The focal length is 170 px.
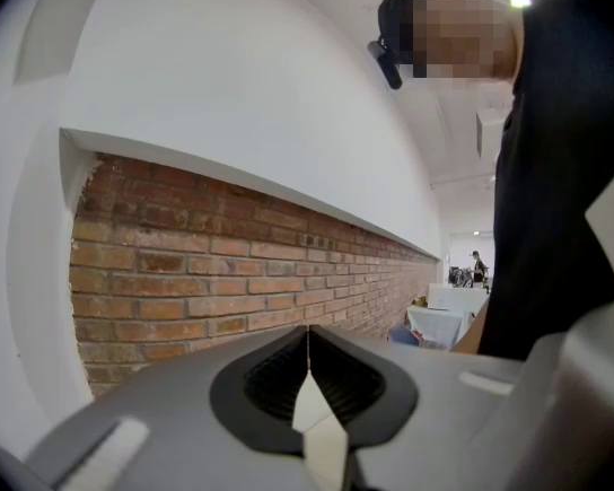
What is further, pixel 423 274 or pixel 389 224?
pixel 423 274

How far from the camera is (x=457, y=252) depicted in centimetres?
374.9

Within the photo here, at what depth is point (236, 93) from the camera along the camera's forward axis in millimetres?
325

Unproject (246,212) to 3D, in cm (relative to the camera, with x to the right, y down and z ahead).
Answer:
(-18.9, -10.3, 51.0)

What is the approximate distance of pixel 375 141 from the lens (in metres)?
0.90

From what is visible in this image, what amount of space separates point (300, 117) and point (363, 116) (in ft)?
1.95

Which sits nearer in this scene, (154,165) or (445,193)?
(154,165)

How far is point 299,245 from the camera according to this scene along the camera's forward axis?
0.66 m

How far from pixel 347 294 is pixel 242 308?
0.56 meters

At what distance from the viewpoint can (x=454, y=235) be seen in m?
3.75

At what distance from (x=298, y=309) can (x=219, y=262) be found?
35.2cm

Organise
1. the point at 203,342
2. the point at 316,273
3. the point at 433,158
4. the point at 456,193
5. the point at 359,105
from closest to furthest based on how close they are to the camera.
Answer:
the point at 203,342, the point at 316,273, the point at 359,105, the point at 433,158, the point at 456,193

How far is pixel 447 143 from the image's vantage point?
200.0cm

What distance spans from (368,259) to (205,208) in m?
0.93

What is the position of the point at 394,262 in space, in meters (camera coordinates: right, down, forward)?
(0.766, 0.148, 1.400)

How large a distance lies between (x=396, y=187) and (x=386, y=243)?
430mm

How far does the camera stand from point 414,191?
1584mm

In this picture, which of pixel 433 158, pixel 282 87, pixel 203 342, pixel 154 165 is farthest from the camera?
pixel 433 158

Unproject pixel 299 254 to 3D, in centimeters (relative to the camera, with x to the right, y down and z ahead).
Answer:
(-2.8, 3.5, 65.3)

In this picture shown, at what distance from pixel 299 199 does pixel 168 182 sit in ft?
1.25

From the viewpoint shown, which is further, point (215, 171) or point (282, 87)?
point (282, 87)

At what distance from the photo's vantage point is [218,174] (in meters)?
0.37

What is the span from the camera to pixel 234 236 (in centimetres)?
48.1
